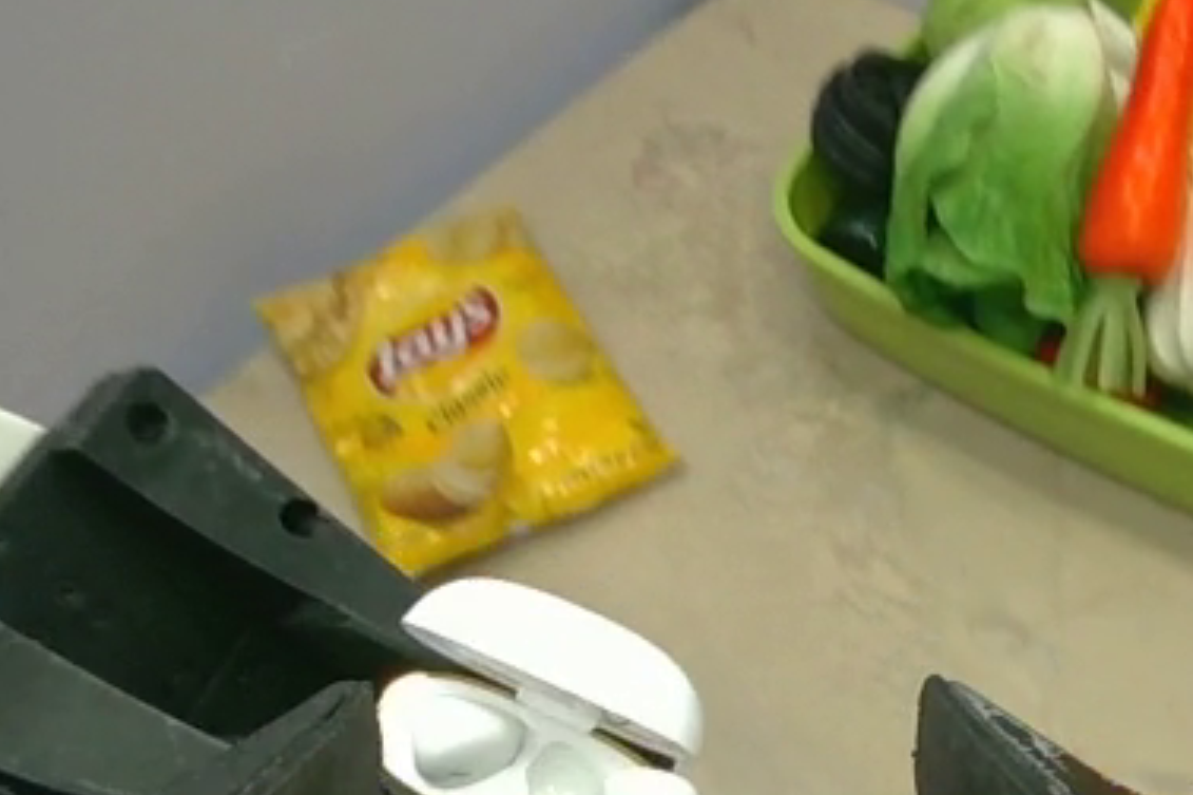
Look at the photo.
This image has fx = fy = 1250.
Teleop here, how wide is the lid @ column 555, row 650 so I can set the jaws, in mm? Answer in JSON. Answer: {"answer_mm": 17}
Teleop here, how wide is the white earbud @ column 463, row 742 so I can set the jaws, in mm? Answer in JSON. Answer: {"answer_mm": 18}
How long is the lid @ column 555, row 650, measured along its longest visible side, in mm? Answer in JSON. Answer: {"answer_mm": 50}
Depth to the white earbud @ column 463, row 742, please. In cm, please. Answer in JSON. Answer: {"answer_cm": 19.8}
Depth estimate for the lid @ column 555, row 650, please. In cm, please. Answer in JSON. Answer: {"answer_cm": 19.7}
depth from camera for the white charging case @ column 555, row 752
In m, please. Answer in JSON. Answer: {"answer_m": 0.202}
